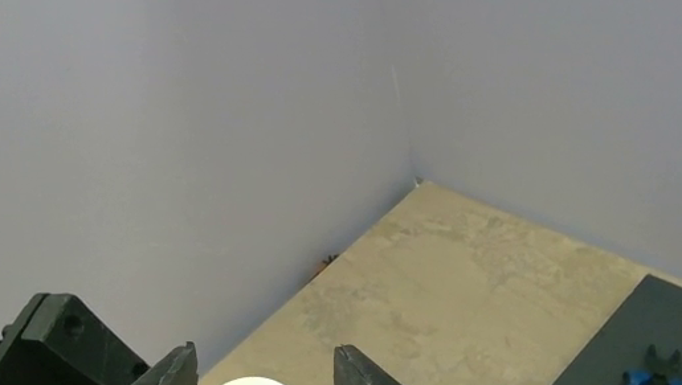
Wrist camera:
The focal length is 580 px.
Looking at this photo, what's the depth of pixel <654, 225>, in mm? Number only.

710

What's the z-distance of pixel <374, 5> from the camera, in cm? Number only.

80.4

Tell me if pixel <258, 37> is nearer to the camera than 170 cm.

Yes

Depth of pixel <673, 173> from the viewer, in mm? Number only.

658

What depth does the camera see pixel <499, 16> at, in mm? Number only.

697

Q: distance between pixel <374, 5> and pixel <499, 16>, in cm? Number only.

18.2

